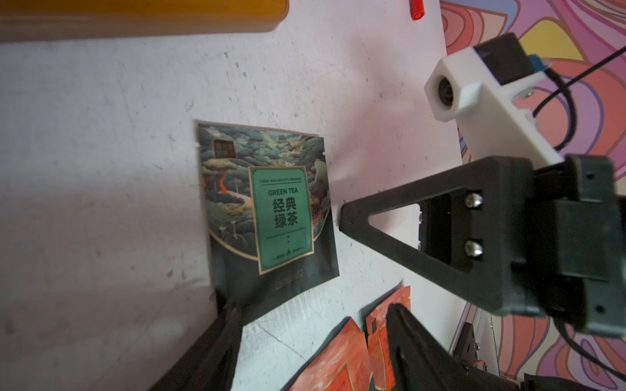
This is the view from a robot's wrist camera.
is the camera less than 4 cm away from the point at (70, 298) no
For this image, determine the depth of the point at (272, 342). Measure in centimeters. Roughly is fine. The estimated depth of the point at (272, 342) from the camera is 12 cm.
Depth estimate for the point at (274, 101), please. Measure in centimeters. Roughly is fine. The distance from the camera to the point at (274, 101) is 13 cm.
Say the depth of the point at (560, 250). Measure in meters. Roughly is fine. The point at (560, 250) sits 0.09 m from the camera.
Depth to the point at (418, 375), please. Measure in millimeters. The point at (418, 375) is at a depth of 71 mm.
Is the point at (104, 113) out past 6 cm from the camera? yes
